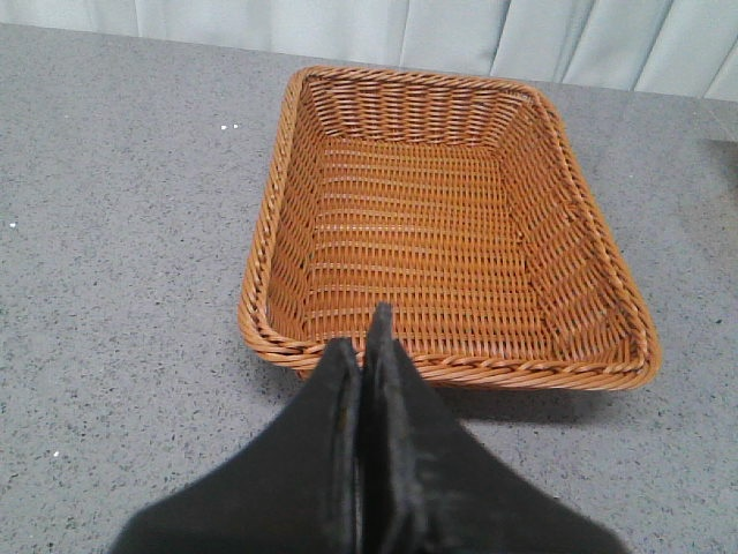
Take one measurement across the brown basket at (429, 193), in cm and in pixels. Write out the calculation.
Real size ≈ 23.9 cm
Opposite edges: (260, 217), (613, 240)
Size in pixels = √((613 − 260)² + (240 − 217)²) = 354 px
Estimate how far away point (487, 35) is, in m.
0.67
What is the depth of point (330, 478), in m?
0.07
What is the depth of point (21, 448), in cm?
30.8
